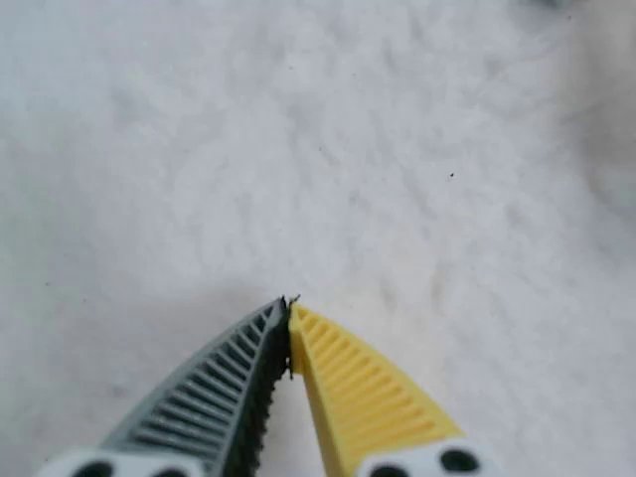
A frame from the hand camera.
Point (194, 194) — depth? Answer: about 16.8 cm
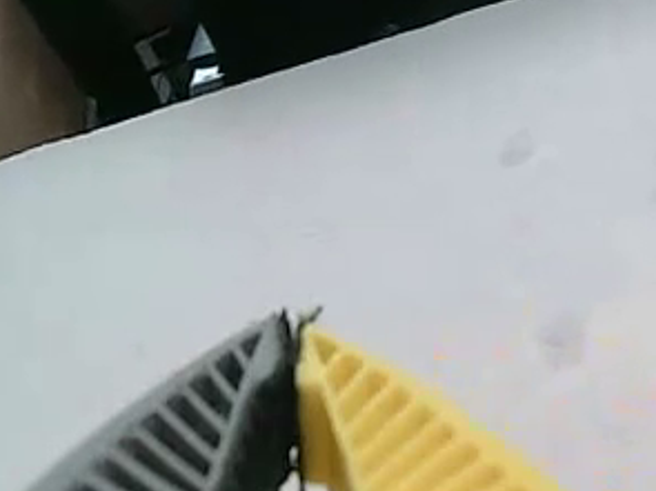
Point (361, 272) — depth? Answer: about 35.7 cm
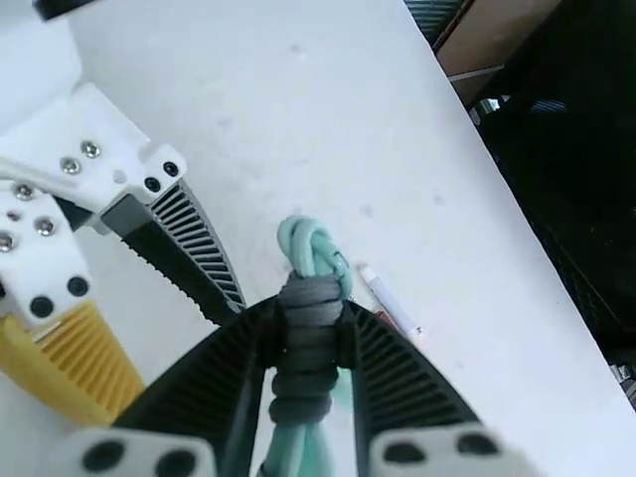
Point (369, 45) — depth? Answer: about 49.3 cm
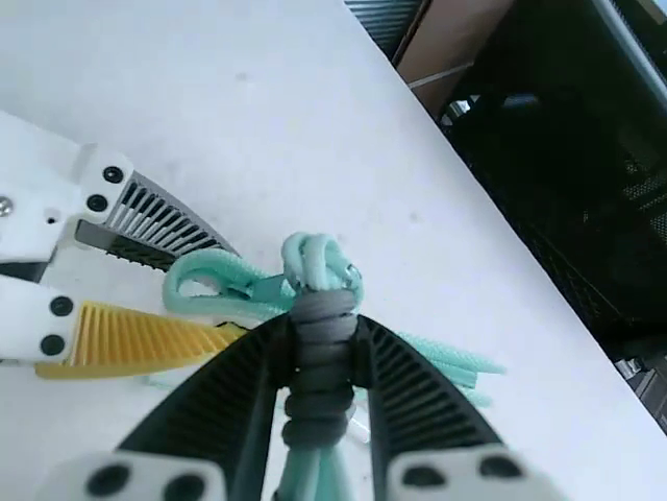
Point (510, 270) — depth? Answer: about 50.5 cm
